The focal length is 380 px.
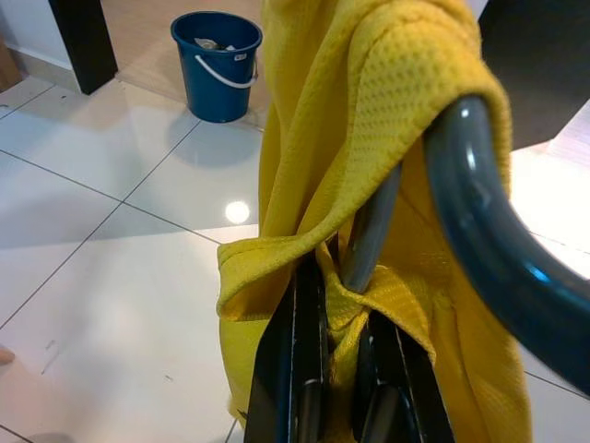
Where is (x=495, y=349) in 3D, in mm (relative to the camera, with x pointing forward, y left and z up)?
(81, -43, -28)

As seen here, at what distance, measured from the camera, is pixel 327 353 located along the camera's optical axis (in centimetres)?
7.5

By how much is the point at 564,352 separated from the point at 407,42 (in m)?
0.05

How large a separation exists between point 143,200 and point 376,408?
1.07 metres

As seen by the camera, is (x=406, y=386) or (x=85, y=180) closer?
(x=406, y=386)

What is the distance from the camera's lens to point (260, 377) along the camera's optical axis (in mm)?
68

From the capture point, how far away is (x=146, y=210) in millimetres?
1019

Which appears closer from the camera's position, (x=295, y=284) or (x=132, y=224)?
(x=295, y=284)

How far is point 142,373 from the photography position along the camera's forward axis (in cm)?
80.8

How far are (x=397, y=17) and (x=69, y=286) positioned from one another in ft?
3.29

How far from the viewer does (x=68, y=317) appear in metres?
0.84

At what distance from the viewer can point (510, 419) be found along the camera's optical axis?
91mm

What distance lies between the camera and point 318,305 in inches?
2.89

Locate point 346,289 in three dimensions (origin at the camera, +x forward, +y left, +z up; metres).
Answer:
(0.075, -0.009, -0.014)

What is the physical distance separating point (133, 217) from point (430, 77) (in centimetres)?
105.4

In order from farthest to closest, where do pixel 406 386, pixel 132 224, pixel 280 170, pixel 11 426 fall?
pixel 132 224, pixel 11 426, pixel 280 170, pixel 406 386

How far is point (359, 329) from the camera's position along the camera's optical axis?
74 millimetres
